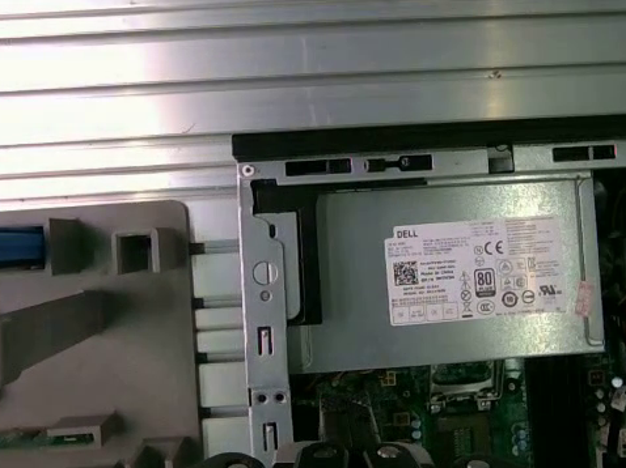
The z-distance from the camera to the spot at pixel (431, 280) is 0.22 meters.
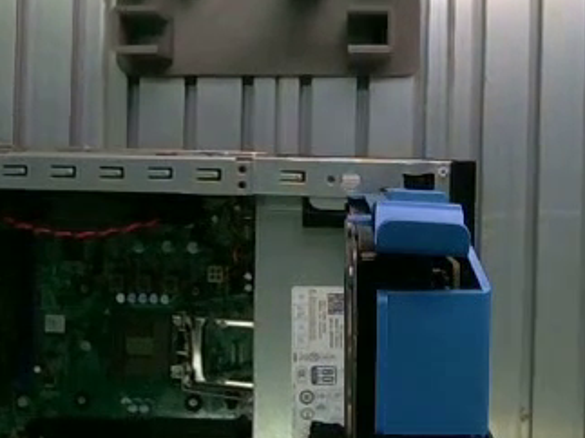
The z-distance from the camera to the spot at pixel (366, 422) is 0.13 meters.
